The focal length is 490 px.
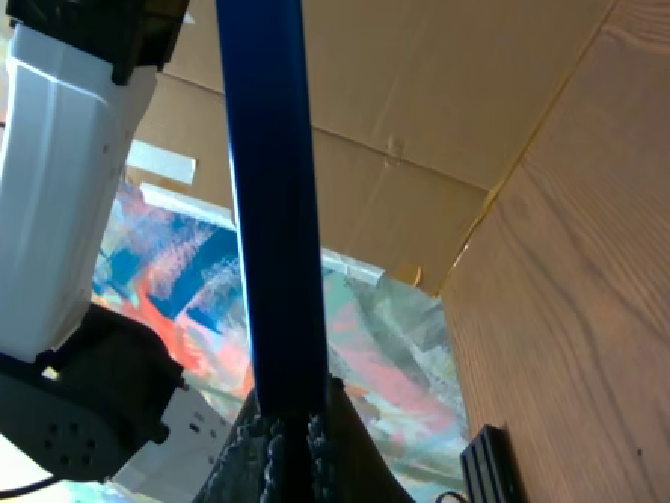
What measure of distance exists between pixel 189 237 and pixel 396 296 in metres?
0.416

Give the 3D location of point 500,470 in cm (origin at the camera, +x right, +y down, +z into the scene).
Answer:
(16.7, 22.3, 52.1)

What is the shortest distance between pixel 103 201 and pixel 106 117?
0.051m

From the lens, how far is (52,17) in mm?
198

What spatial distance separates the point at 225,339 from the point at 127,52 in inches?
35.57

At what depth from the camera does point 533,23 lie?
69.3cm

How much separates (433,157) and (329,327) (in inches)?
15.94

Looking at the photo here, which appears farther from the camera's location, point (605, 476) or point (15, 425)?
point (605, 476)

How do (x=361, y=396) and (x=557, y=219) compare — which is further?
(x=361, y=396)

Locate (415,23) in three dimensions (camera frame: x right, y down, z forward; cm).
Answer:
(11.3, -32.5, 70.6)

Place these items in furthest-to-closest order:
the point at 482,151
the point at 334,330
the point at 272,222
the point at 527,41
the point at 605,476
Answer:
the point at 334,330 → the point at 482,151 → the point at 527,41 → the point at 605,476 → the point at 272,222

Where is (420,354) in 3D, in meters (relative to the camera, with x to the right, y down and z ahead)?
(0.169, 0.207, 1.019)

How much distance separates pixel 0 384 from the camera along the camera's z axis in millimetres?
249

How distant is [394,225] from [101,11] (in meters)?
0.710

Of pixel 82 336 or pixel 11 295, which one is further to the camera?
pixel 82 336

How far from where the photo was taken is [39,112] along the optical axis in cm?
20.9

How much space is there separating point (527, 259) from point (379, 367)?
0.484 metres

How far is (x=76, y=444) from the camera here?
0.267m

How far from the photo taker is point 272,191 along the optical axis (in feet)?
0.224

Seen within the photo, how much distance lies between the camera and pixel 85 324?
305mm

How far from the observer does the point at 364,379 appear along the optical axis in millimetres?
1068

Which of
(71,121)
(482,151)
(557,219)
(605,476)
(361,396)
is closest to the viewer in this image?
(71,121)

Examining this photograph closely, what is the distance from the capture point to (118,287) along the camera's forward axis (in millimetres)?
1016
